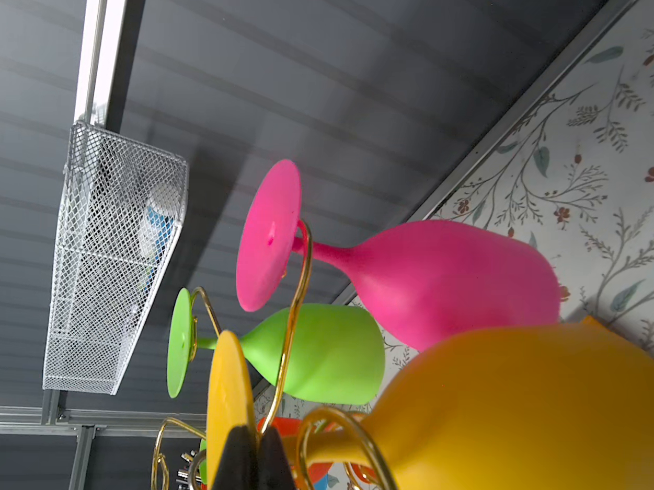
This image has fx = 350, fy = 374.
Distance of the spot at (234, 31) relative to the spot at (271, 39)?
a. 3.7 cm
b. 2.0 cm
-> a.
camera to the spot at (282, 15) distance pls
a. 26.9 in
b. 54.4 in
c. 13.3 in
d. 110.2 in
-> c.
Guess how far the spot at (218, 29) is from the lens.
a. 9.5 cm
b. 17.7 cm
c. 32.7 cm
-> c.
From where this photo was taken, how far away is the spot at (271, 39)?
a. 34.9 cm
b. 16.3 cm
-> a.
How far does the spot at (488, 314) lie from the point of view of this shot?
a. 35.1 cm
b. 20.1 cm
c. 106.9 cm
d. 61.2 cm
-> b.
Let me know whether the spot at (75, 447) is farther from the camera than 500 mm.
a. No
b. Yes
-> b.
